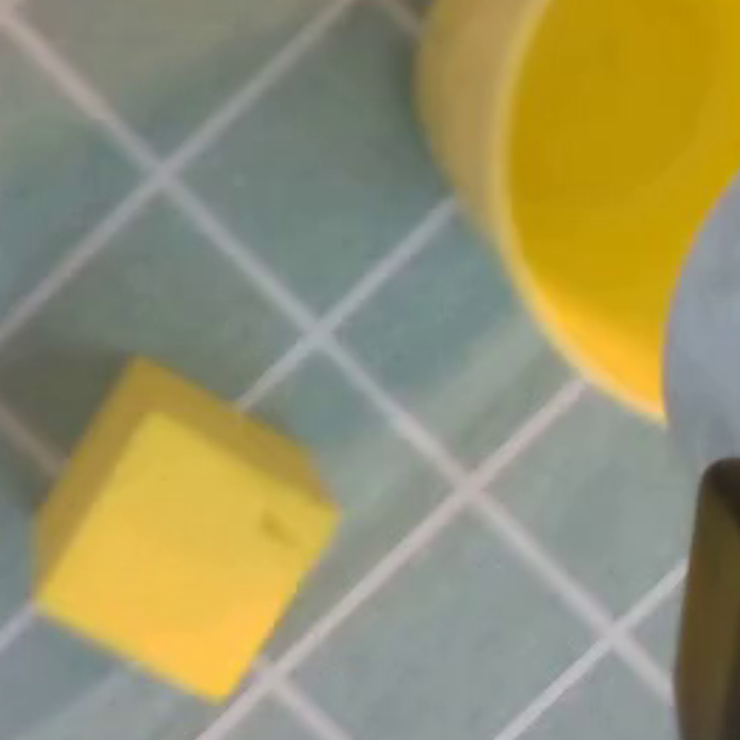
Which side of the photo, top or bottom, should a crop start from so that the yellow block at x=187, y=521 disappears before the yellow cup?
bottom
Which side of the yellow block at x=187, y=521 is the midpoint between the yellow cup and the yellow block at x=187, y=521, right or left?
right
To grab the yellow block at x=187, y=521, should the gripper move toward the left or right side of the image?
left
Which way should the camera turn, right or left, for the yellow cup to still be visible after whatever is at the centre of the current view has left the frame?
right
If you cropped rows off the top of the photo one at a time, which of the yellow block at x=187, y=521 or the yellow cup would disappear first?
the yellow cup
